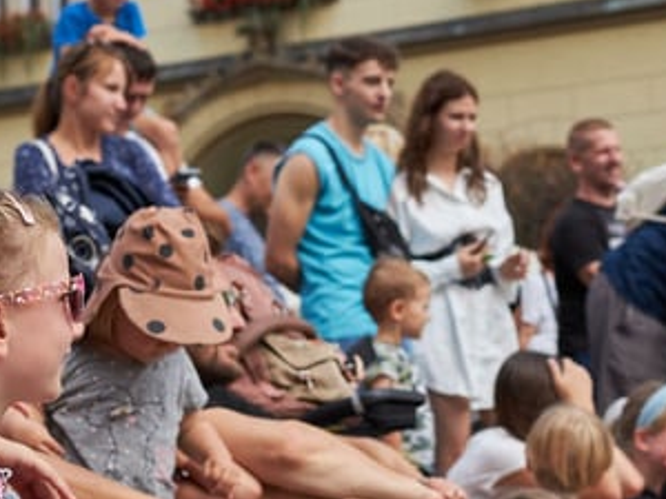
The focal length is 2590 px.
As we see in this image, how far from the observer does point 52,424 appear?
548 cm

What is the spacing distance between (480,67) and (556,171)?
7.92ft

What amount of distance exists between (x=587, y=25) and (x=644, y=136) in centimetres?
118

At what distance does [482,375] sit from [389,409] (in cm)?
307

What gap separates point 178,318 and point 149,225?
0.20 meters

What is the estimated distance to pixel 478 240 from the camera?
30.4 feet

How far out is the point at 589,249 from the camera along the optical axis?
10.8 metres

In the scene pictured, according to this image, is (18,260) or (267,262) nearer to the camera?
(18,260)

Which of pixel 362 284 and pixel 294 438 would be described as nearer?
pixel 294 438

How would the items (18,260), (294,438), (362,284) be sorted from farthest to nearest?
(362,284) > (294,438) > (18,260)

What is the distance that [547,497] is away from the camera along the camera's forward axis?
728cm

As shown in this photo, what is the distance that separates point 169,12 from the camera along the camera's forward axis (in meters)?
26.7

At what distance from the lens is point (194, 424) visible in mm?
5612

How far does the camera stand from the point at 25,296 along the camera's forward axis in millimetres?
3647

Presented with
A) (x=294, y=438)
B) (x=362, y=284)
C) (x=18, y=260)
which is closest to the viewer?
(x=18, y=260)

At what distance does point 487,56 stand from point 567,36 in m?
0.89

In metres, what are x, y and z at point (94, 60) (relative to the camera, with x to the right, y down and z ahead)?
(-0.65, -0.52, 7.16)

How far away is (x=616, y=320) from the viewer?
32.0 feet

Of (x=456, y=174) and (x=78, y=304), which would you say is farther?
(x=456, y=174)

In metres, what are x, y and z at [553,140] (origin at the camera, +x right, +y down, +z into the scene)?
(2.04, -1.01, 23.92)

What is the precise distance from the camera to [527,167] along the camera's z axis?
2273cm

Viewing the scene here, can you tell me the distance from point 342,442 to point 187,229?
0.84 meters

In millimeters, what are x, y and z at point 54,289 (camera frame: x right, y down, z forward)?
(-388, 56, 3673)
